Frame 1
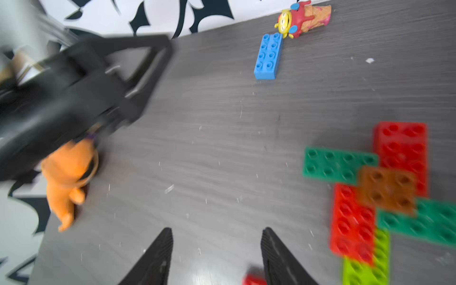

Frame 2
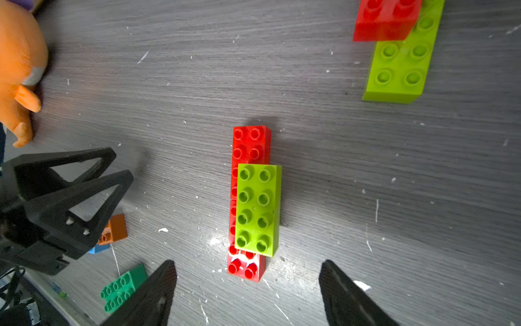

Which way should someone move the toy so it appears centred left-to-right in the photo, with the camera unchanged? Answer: left
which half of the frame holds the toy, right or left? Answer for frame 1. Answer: right
